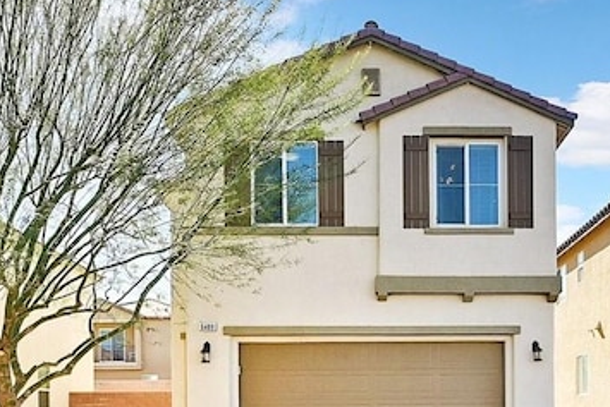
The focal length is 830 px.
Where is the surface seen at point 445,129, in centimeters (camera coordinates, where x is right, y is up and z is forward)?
(255, 133, 1515)

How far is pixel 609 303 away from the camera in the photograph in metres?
20.2

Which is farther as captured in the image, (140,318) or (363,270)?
(363,270)

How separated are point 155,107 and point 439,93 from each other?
5.89m

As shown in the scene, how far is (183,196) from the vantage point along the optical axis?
1206 cm

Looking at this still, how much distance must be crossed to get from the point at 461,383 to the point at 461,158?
4137 mm

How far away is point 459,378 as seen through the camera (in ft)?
49.6

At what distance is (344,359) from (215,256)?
3731 mm

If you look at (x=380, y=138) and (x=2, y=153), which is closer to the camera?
(x=2, y=153)

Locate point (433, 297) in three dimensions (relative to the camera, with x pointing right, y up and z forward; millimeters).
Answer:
(2340, -1716, 14999)

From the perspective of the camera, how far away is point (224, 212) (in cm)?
1209

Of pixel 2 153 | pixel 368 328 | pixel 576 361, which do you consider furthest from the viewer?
pixel 576 361

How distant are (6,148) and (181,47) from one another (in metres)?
2.67

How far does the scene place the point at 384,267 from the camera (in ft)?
49.1

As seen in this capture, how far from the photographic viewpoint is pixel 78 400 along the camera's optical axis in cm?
2024

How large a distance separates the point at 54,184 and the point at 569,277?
16924 mm

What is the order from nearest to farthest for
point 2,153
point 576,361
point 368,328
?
1. point 2,153
2. point 368,328
3. point 576,361

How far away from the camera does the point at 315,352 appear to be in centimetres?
1520

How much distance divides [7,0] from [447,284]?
28.0 feet

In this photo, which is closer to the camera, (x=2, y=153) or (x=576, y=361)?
(x=2, y=153)

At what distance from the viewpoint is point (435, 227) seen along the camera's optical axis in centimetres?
1504

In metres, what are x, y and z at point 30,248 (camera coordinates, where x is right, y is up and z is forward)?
(-3.62, -0.59, 11.03)

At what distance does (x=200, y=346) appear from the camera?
15.0 m
